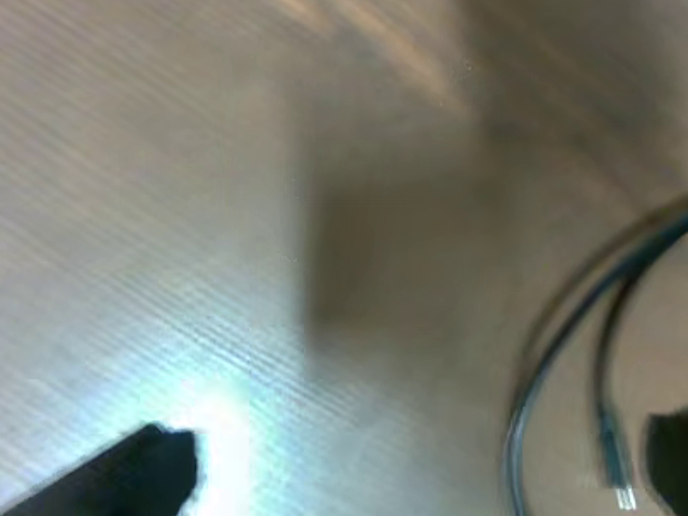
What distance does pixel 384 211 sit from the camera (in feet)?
0.627

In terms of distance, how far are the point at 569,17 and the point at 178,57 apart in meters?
0.138

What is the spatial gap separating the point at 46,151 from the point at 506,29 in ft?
0.527

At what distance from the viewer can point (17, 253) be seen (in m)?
0.192

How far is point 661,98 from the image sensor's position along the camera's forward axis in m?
0.190

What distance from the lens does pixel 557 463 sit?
0.620 ft

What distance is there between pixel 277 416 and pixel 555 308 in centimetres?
10.3

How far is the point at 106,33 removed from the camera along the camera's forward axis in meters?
0.193

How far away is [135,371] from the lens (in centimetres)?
19.1

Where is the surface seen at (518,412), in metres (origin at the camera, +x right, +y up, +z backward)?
(0.061, -0.054, -0.189)

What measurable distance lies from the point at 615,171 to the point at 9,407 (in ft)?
0.718

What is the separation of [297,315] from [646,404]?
0.129 m

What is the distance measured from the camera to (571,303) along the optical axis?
0.622ft

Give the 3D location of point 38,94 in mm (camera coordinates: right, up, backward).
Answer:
(-98, 53, -193)

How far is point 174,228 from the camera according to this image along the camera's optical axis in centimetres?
19.2

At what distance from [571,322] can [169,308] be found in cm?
13.7

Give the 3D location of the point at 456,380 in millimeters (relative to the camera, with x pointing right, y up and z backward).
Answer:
(39, -42, -190)

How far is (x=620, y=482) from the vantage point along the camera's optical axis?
0.618 feet
